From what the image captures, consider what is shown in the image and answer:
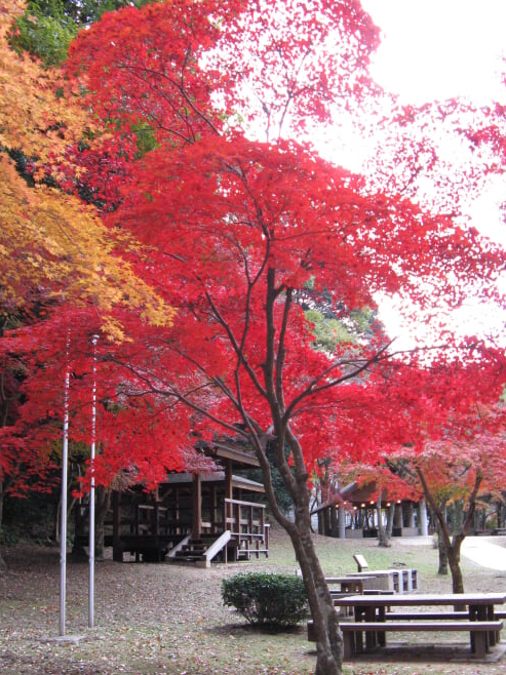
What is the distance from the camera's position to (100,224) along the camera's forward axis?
6359 millimetres

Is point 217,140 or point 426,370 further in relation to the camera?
point 426,370

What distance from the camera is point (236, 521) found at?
23.0m

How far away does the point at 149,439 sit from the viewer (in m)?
8.65

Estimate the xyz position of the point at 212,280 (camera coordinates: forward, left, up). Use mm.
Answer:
(7500, 412, 584)

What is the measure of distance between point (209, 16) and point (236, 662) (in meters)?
7.38

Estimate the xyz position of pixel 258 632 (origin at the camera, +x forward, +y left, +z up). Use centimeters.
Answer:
(1171, -8, -480)

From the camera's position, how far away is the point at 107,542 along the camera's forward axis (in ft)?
77.8

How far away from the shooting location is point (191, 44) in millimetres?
6971

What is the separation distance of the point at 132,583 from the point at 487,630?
9.85m

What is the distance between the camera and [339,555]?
1063 inches

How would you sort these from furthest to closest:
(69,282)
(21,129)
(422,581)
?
1. (422,581)
2. (69,282)
3. (21,129)

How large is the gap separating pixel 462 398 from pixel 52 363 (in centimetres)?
414

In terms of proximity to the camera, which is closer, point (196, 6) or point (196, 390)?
point (196, 6)

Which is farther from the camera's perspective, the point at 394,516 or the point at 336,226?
the point at 394,516

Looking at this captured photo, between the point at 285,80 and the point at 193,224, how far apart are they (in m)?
1.79

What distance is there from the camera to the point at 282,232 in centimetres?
645

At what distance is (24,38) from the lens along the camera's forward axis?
11259mm

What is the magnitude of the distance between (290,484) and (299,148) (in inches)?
135

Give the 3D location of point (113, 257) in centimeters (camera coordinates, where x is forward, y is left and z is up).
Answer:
(605, 116, 66)

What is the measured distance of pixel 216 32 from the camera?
22.7 feet

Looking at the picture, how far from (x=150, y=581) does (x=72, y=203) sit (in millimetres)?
12616

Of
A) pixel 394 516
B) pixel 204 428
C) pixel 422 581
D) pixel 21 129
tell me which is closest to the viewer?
pixel 21 129
